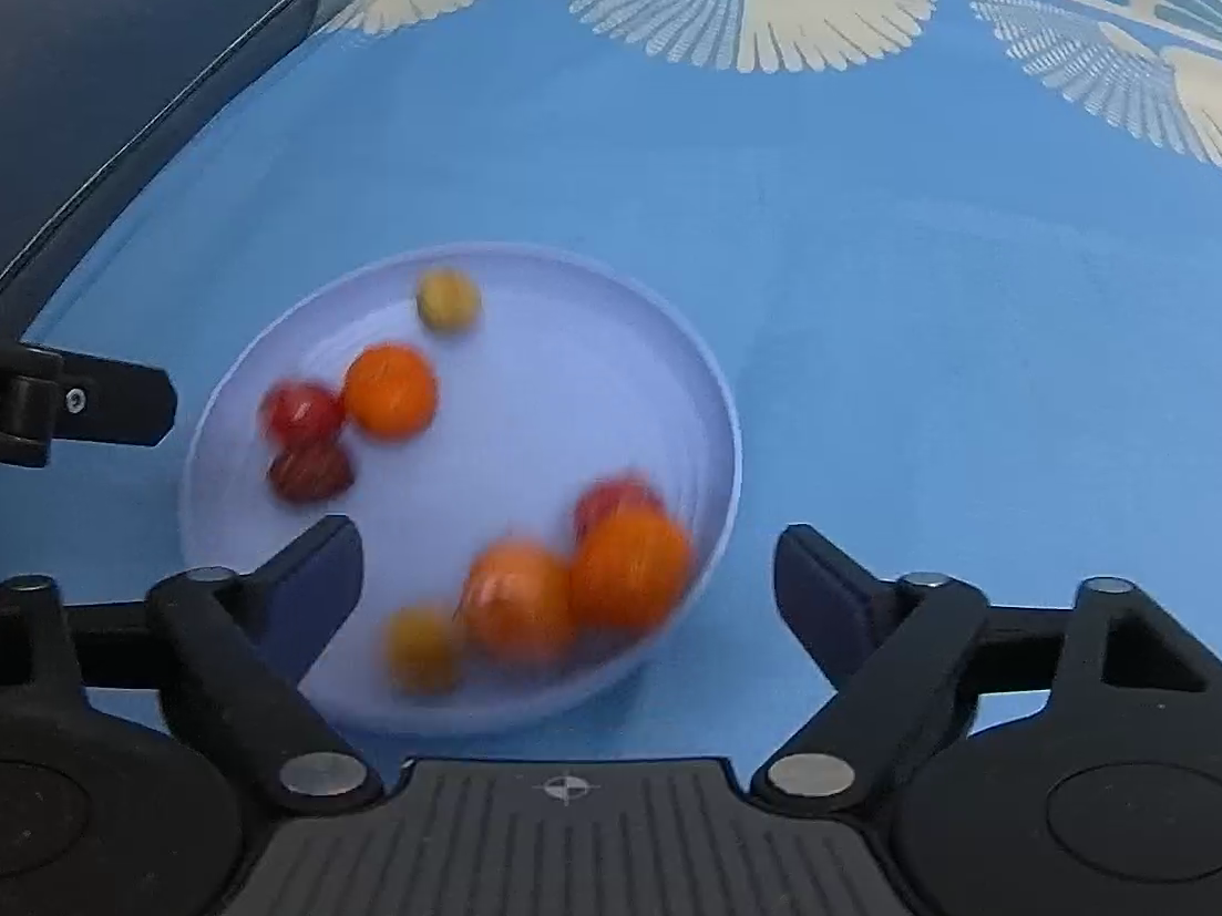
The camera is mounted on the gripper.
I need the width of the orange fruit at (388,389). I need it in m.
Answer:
Roughly 0.04 metres.
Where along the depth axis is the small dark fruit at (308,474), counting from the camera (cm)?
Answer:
Roughly 29 centimetres.
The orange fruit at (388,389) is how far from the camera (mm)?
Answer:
Roughly 300 millimetres.
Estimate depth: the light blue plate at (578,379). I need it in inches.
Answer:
Roughly 13 inches.
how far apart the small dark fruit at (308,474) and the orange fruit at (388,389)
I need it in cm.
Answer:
Roughly 4 centimetres.
